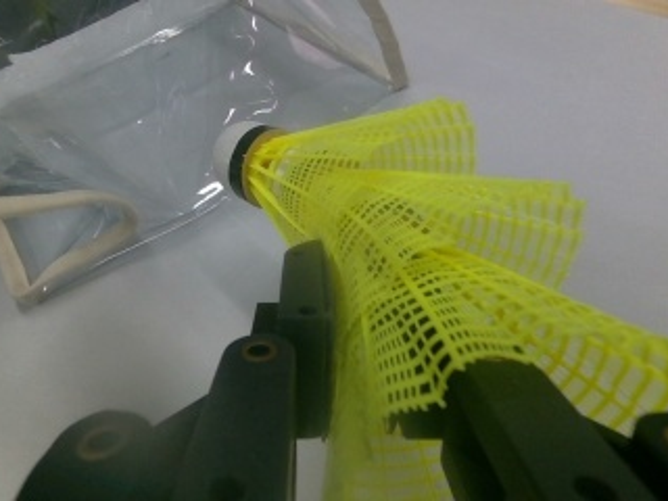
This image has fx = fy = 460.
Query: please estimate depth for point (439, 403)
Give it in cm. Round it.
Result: About 7 cm from the camera.
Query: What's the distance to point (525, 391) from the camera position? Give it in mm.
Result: Somewhere near 63 mm.
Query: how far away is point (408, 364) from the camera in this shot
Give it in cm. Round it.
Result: About 8 cm.
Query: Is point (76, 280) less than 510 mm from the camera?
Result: Yes
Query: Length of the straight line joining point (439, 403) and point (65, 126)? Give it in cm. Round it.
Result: Looks like 33 cm.
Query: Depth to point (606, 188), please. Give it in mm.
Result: Point (606, 188) sits about 216 mm away.
